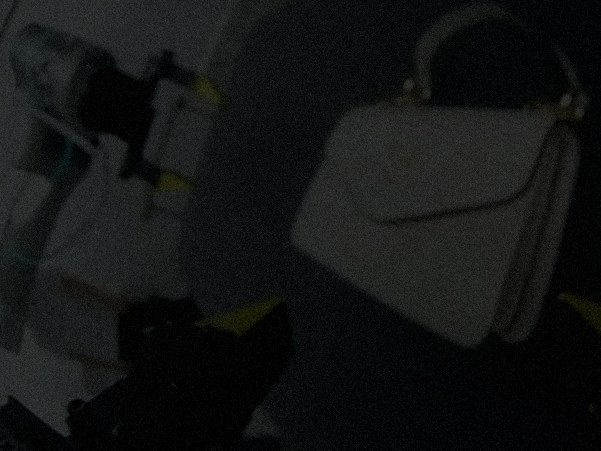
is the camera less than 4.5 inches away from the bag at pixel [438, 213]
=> No
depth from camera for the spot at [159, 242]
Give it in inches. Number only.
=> 107.7
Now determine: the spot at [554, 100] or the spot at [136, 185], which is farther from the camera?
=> spot at [136, 185]
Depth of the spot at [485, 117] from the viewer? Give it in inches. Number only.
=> 7.3
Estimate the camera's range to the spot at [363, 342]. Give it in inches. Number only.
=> 12.3
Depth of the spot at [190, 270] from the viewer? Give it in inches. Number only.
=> 33.2
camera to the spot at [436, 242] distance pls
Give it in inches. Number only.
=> 7.7
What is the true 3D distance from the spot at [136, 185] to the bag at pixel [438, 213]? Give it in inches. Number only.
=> 105.1
